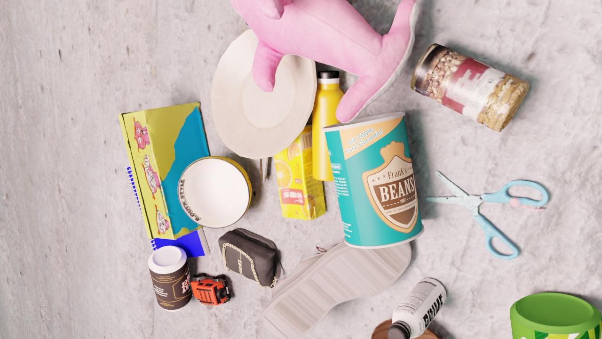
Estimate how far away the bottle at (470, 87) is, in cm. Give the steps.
Opposite edges: (418, 61), (517, 109)
True span across the view ~ 11.7 cm
Apparent span = sqrt((517 - 418)**2 + (109 - 61)**2) = 110 px
Focal length ~ 430 px
Depth = focal length * true span / apparent span = 430 * 11.7 / 110 = 45.7 cm
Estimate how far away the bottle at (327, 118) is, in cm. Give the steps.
Opposite edges: (332, 70), (318, 180)
True span across the view ~ 14.9 cm
Apparent span = sqrt((332 - 318)**2 + (180 - 70)**2) = 111 px
Depth = focal length * true span / apparent span = 430 * 14.9 / 111 = 57.7 cm
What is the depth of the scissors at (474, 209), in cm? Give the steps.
Opposite edges: (426, 198), (519, 250)
True span across the view ~ 12.5 cm
Apparent span = sqrt((519 - 426)**2 + (250 - 198)**2) = 107 px
Depth = focal length * true span / apparent span = 430 * 12.5 / 107 = 50.2 cm
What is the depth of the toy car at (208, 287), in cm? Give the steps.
Opposite edges: (191, 289), (228, 289)
True span across the view ~ 7.1 cm
Apparent span = 228 - 191 = 37 px
Depth = focal length * true span / apparent span = 430 * 7.1 / 37 = 82.5 cm
